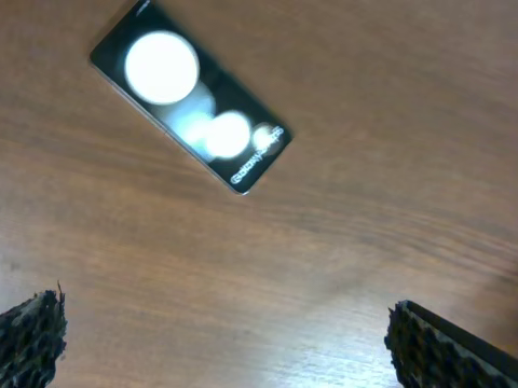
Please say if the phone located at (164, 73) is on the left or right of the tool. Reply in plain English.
Left, I think.
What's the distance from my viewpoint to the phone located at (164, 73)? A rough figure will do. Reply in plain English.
Close to 11 in.
